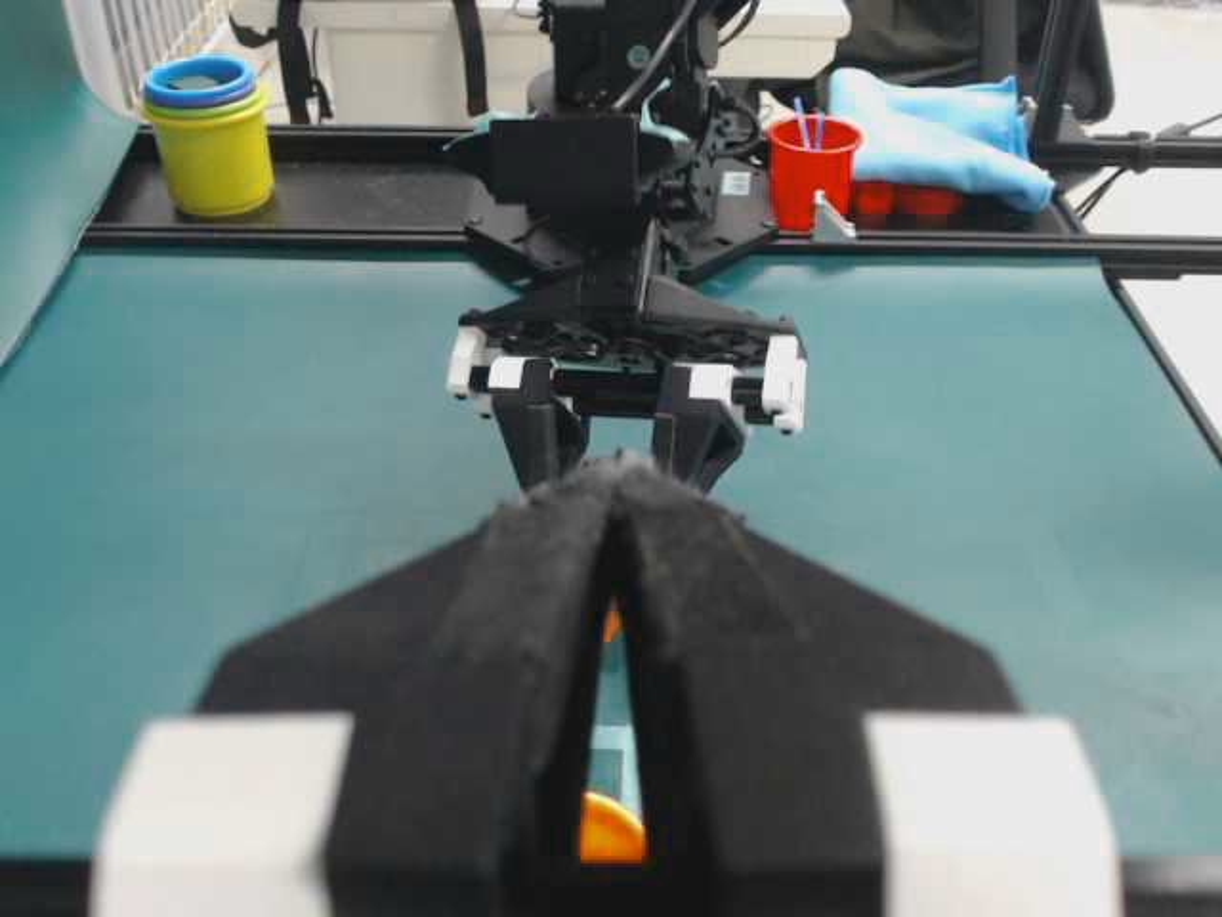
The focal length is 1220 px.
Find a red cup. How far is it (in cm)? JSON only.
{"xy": [814, 169], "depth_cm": 79.4}
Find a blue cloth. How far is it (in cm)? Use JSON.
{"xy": [936, 113], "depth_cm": 90.4}
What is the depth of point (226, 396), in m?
0.657
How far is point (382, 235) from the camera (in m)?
0.795
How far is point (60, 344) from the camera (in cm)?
69.4
